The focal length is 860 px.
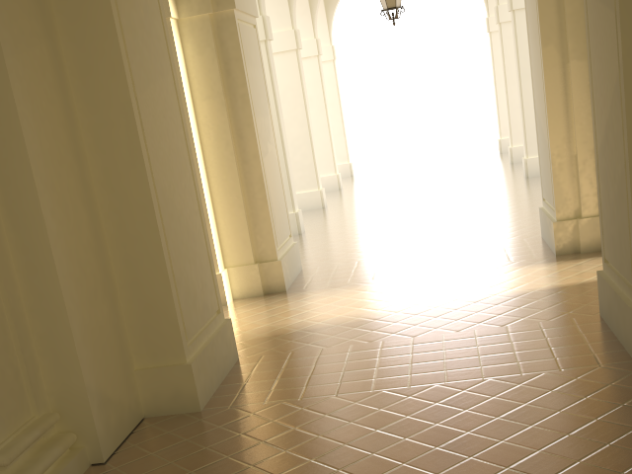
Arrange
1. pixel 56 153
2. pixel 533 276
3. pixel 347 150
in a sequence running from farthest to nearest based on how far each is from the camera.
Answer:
1. pixel 347 150
2. pixel 533 276
3. pixel 56 153

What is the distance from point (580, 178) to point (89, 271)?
6.54 m

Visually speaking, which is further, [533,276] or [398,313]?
[533,276]

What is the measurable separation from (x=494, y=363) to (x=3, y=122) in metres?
4.17

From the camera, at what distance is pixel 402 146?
3915 cm

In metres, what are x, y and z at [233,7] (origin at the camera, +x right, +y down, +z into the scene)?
(-1.01, -2.77, 11.03)

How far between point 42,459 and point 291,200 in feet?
37.0

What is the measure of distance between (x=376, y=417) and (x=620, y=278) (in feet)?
7.97

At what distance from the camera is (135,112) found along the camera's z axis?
22.5 ft

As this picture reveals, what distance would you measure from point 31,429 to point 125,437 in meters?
1.08

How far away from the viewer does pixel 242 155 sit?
37.2 feet

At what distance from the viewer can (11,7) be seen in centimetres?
609

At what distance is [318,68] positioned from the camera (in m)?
23.8

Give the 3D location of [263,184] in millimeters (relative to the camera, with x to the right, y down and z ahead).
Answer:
(-684, -667, 11374)

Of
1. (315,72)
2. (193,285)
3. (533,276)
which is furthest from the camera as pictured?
(315,72)

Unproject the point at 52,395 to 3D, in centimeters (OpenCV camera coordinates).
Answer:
(-192, 115, 622)

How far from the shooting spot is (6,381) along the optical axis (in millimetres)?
5770

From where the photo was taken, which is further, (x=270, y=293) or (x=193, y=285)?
(x=270, y=293)

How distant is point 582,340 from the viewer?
7376 mm

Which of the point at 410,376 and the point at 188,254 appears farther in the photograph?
the point at 188,254

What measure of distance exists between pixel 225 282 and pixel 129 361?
14.0ft

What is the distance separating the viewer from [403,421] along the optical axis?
242 inches

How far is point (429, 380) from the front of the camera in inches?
274
